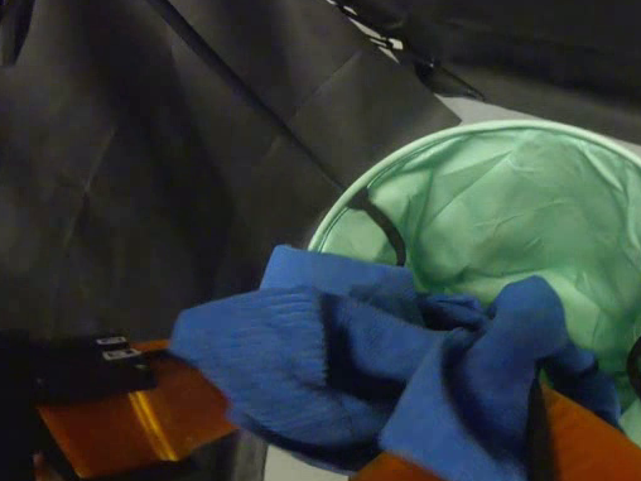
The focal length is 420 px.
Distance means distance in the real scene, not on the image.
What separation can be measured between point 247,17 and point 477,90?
710 mm

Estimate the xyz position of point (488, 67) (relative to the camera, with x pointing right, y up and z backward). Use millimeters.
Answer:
(408, 528, -922)

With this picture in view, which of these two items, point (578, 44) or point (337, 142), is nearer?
point (578, 44)

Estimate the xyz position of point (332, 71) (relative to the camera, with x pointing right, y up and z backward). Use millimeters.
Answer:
(-2, 475, -960)

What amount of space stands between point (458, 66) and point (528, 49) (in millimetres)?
262

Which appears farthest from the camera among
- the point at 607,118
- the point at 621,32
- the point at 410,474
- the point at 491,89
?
the point at 491,89

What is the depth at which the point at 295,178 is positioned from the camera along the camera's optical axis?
1010 mm

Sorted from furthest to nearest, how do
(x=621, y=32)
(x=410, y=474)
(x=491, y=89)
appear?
(x=491, y=89), (x=621, y=32), (x=410, y=474)

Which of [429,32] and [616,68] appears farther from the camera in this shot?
[429,32]

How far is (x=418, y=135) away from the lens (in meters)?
1.14

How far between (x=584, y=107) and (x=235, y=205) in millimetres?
940

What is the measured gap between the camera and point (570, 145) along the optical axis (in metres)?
0.32

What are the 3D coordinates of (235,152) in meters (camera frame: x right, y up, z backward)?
(-0.212, 0.222, -0.928)

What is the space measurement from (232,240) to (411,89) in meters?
0.66

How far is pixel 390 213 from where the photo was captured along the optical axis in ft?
1.50

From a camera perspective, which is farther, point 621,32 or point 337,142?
point 337,142

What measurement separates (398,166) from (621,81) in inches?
26.88

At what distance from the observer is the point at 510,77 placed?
0.91 meters

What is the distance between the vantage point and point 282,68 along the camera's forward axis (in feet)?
3.02

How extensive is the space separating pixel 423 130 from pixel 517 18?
500 millimetres

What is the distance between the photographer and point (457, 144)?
15.63 inches

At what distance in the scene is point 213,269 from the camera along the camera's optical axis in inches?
41.52

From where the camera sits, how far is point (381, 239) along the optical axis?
0.47 meters
